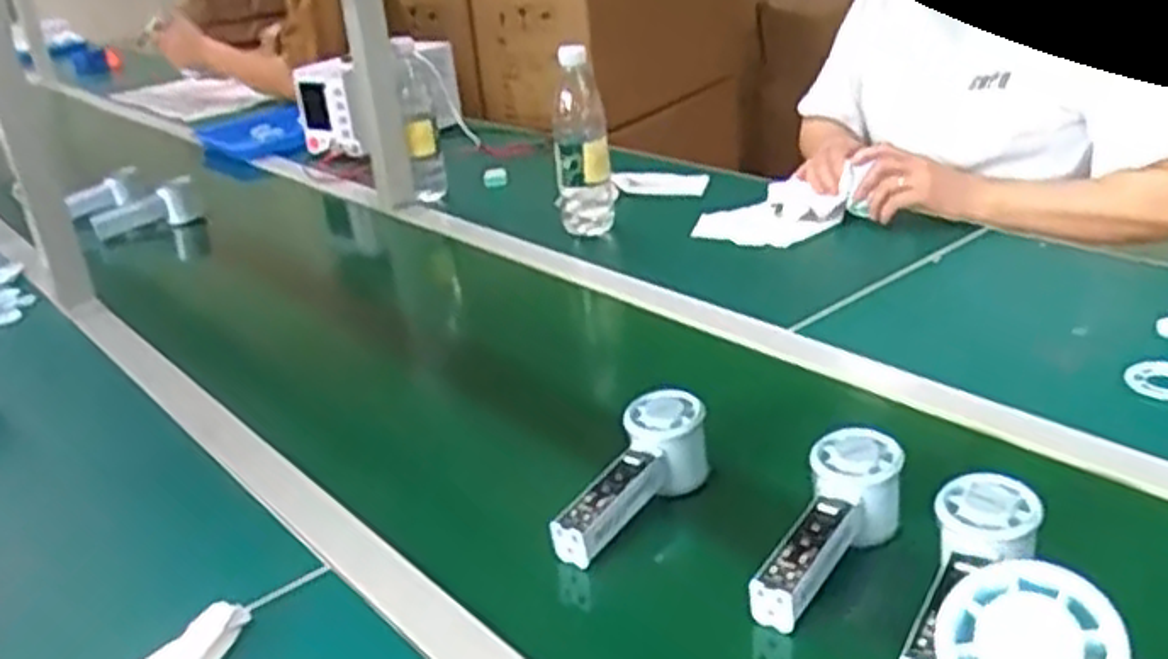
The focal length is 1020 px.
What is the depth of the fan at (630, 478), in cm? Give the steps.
Endpoints: (696, 395), (580, 569)
True size ≈ 14.9 cm
Apparent size = √((696 - 580)² + (569 - 395)²) = 209 px
Distance = focal length × true size / apparent size = 1020 × 14.9 / 209 = 72.7 cm
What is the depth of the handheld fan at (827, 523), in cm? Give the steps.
Endpoints: (881, 431), (787, 634)
True size ≈ 14.1 cm
Apparent size = √((881 - 787)² + (634 - 431)²) = 224 px
Distance = focal length × true size / apparent size = 1020 × 14.1 / 224 = 64.2 cm
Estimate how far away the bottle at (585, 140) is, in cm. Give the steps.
Endpoints: (577, 43), (588, 237)
True size ≈ 23.6 cm
Apparent size = √((588 - 577)² + (237 - 43)²) = 194 px
Distance = focal length × true size / apparent size = 1020 × 23.6 / 194 = 124.1 cm
